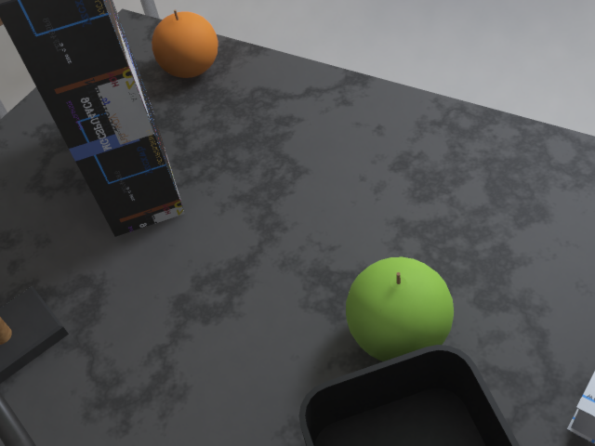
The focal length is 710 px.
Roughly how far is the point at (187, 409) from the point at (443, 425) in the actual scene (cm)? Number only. 17.3
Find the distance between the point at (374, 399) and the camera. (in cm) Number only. 46.0
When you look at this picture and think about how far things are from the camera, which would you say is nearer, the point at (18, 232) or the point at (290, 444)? point at (290, 444)
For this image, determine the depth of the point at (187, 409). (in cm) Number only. 48.9
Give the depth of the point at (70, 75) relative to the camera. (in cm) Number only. 46.9
